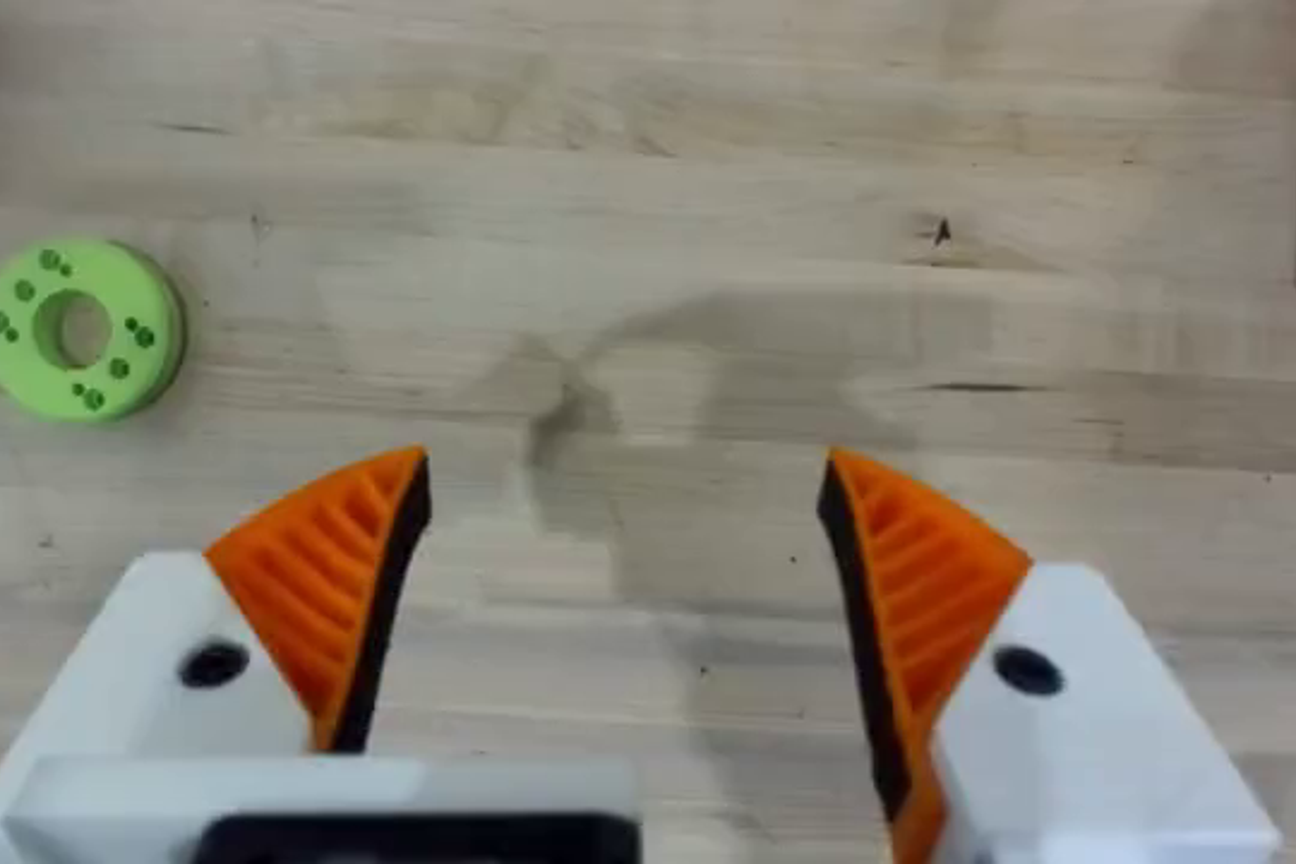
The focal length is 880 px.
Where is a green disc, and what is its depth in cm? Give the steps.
Location: (66, 274)
Opposite edges: (82, 241), (82, 421)
Span in pixels = 421 − 241 = 180 px
Physical span ≈ 8.6 cm
Distance from the camera = focal length × physical span / span in pixels = 880 × 8.6 / 180 = 42.0 cm
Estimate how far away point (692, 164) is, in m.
0.429
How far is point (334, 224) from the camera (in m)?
0.432
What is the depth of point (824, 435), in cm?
43.4
